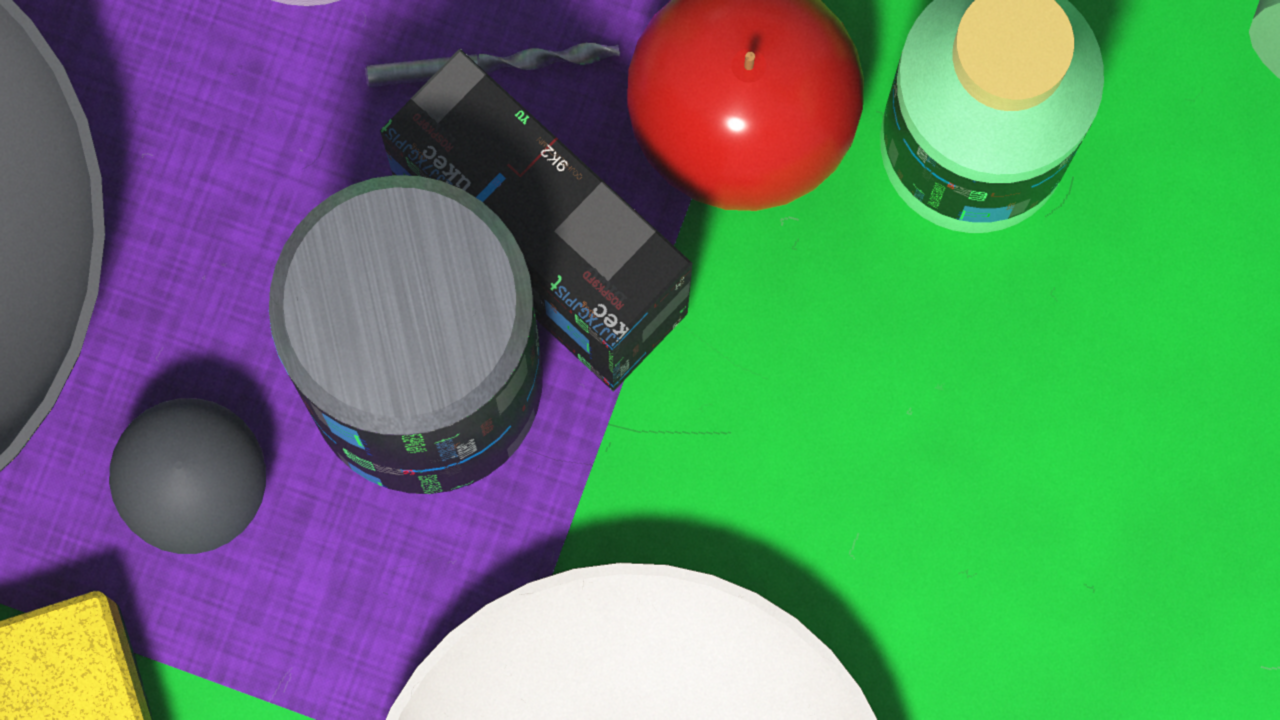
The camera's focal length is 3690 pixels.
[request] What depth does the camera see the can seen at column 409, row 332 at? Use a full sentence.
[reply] The can seen at column 409, row 332 has a depth from the camera of 0.918 m.
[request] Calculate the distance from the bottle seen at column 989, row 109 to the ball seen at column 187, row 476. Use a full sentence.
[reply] The estimated distance from the ball seen at column 187, row 476 to the bottle seen at column 989, row 109 is 0.236 m.
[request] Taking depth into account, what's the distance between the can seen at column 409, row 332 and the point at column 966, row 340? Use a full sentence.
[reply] The estimated distance from the point at column 966, row 340 to the can seen at column 409, row 332 is 0.196 m.
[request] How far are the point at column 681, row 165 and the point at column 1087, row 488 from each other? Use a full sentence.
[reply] Measured in 3D, the distance from the point at column 681, row 165 to the point at column 1087, row 488 is 0.148 m.
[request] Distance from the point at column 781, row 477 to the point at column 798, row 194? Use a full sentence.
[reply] Taking depth into account, the point at column 798, row 194 and the point at column 781, row 477 are 0.081 m apart.
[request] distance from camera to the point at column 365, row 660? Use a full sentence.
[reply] Seen from the camera, the point at column 365, row 660 lies at a depth of 1.027 m.
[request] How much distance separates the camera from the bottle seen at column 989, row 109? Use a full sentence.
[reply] The estimated depth of the bottle seen at column 989, row 109 from the camera is 0.957 m.
